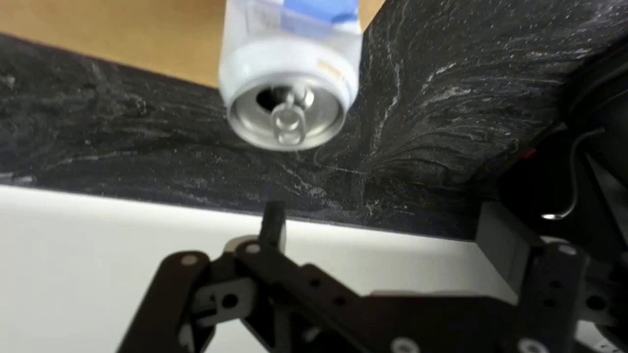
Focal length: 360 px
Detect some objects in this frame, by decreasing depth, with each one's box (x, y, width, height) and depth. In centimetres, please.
1. brown cardboard sheet: [0, 0, 384, 87]; 26.6 cm
2. white aluminum can: [219, 0, 143, 151]; 14.5 cm

